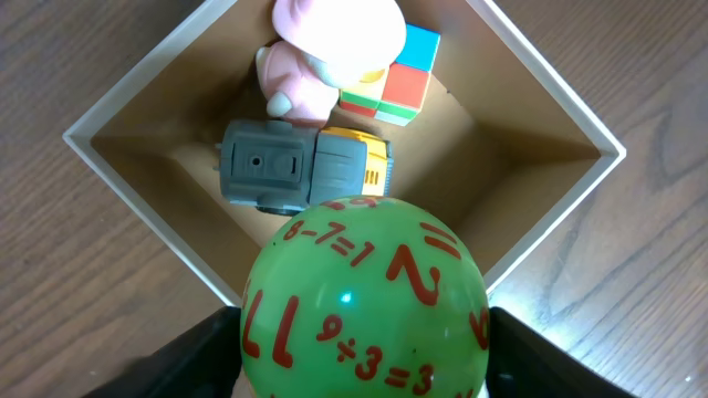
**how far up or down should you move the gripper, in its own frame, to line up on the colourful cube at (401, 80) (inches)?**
Up by 1.7 in

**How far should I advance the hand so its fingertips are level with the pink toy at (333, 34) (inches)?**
4.5 in

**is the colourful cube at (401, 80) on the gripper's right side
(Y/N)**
Y

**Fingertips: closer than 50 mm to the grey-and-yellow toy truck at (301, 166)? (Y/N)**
N

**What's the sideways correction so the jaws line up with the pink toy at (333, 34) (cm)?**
Left by 1.1 cm

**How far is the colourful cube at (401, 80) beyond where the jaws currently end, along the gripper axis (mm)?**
150 mm

